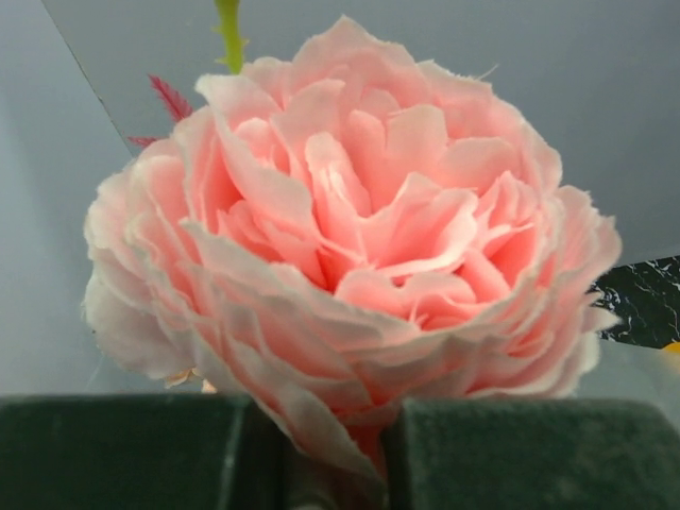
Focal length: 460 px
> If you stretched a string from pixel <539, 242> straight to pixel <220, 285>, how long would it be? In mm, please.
Approx. 57 mm.
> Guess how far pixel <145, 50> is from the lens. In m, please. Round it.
Approx. 0.58 m.
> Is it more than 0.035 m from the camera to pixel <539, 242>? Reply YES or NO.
YES.
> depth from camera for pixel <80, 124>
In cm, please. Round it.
Approx. 56 cm.
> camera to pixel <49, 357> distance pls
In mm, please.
Approx. 441 mm.
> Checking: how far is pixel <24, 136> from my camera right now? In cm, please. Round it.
Approx. 46 cm.
